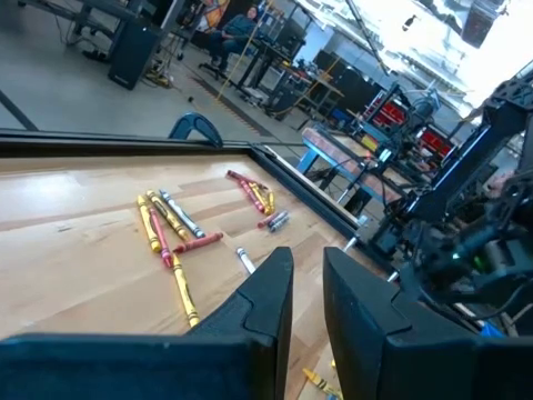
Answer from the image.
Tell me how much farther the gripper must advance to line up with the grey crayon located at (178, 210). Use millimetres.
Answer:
323 millimetres more.
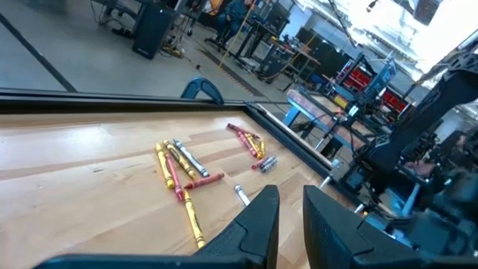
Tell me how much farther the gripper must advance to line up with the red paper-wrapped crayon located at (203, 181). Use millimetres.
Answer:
283 millimetres more.
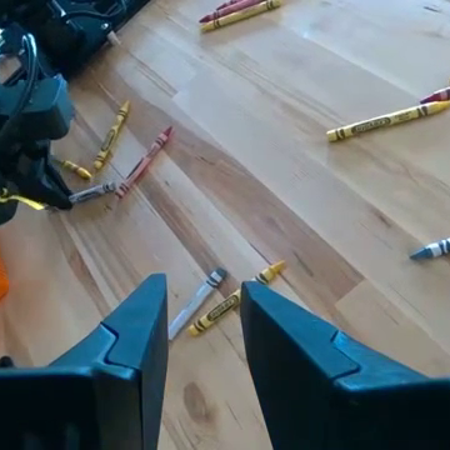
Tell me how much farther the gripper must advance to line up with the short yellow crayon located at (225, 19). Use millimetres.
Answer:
411 millimetres more.
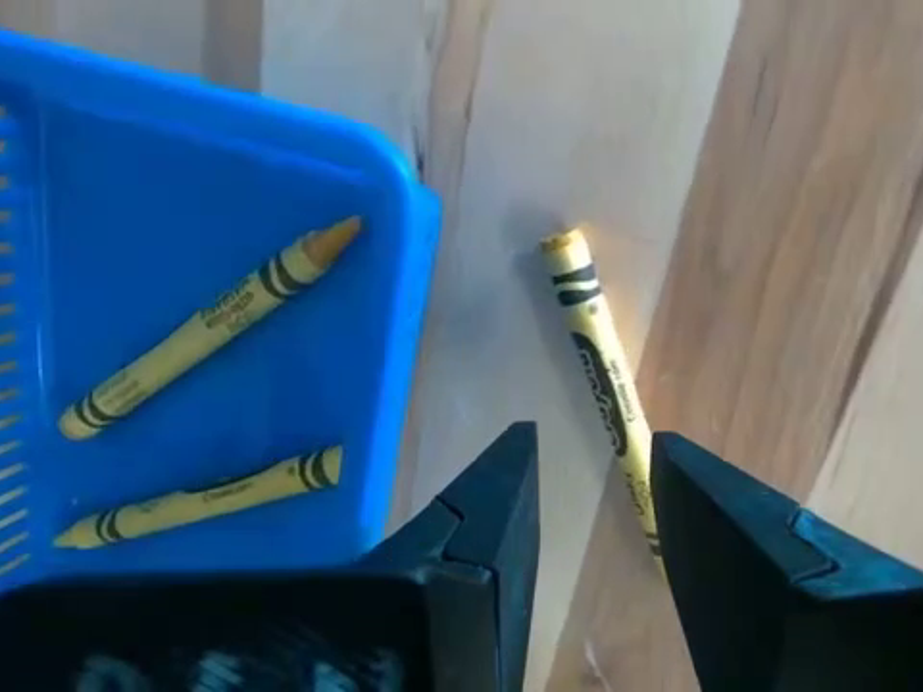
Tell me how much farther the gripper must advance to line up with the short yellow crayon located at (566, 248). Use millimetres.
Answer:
25 millimetres more.
